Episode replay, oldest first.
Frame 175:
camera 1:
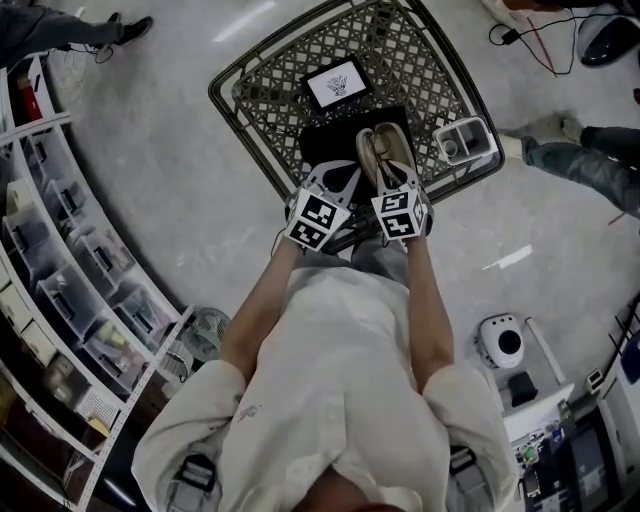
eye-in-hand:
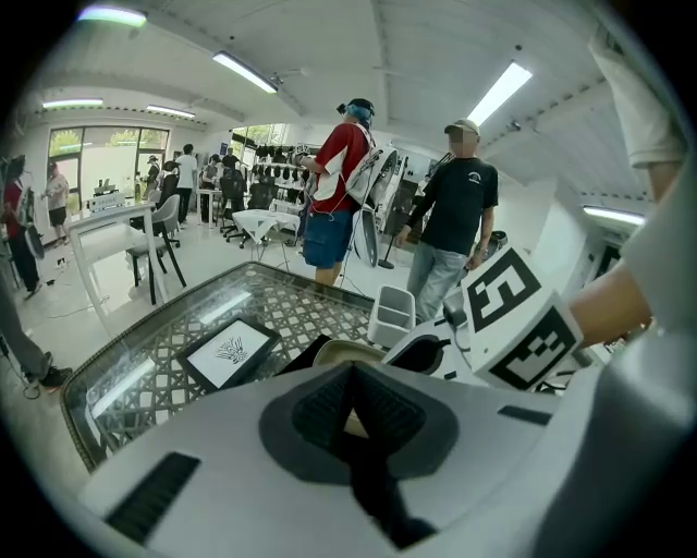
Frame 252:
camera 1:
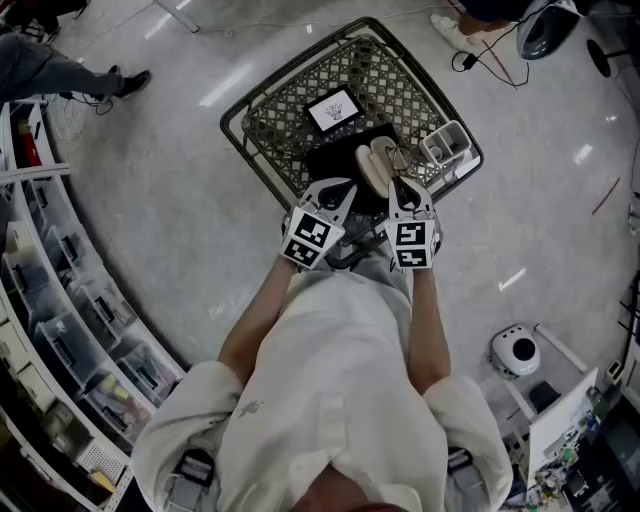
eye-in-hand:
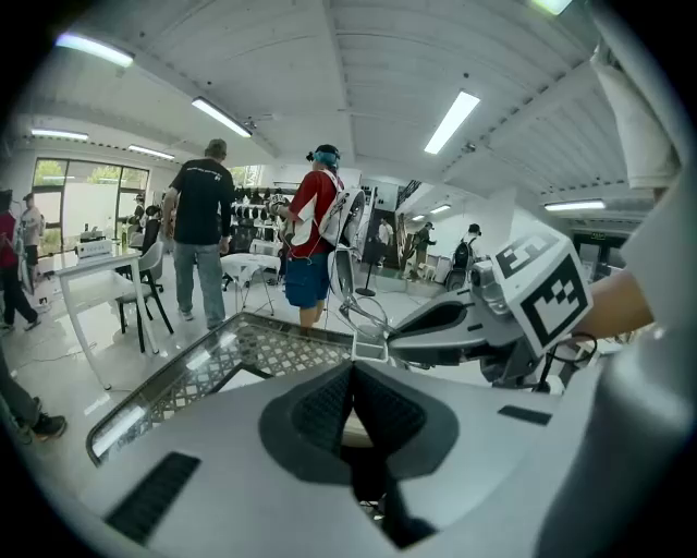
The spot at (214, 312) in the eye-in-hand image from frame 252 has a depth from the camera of 1.26m.
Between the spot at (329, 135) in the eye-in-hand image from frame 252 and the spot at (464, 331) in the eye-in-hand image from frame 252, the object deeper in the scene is the spot at (329, 135) in the eye-in-hand image from frame 252.
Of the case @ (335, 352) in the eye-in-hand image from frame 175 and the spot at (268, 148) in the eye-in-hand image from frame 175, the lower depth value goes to the case @ (335, 352) in the eye-in-hand image from frame 175.
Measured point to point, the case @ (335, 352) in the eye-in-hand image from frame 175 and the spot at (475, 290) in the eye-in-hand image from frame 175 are 0.22m apart.
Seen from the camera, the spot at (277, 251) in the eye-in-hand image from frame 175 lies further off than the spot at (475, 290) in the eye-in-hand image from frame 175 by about 2.28m.
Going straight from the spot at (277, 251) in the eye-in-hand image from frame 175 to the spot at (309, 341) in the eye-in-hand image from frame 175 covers 2.38m.
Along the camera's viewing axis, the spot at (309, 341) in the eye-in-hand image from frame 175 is 0.32m out.
